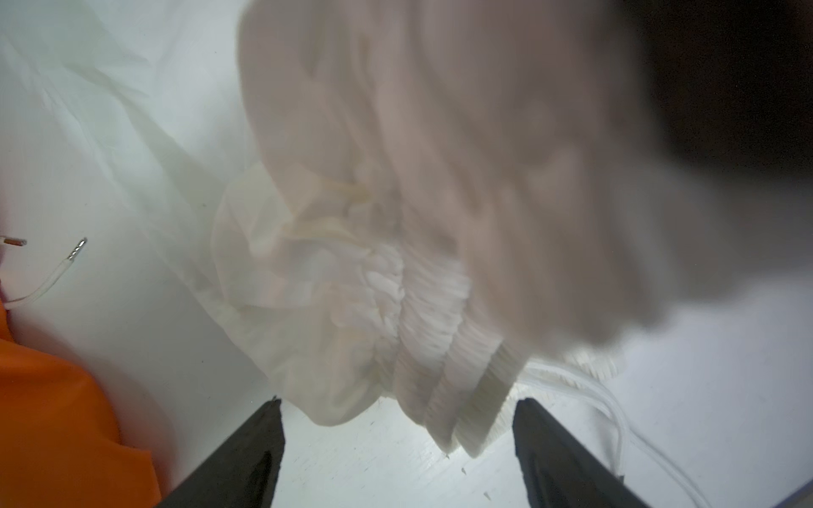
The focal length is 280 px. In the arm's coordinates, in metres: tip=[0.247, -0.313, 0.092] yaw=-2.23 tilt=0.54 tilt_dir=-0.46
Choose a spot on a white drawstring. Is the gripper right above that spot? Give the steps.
White drawstring: pixel (594, 392)
Where the gripper would land: (419, 344)
Error right in the picture ≈ 0.102 m
Error up in the picture ≈ -0.024 m
Picture right, in the arm's axes = (cos(yaw), sin(yaw)) = (cos(-2.23), sin(-2.23)) = (-0.612, -0.790)
Picture up, in the arm's axes = (-sin(yaw), cos(yaw)) = (0.790, -0.612)
Move = error right × picture right + error up × picture up = 0.102 × (-0.612, -0.790) + (-0.024) × (0.790, -0.612) = (-0.081, -0.066) m
Goal = tip + move = (0.247, -0.313) + (-0.081, -0.066) = (0.166, -0.379) m
Length of the move = √((-0.081)² + (-0.066)²) = 0.104 m
Lined up (within 0.02 m)? 0.104 ≥ 0.02, so no
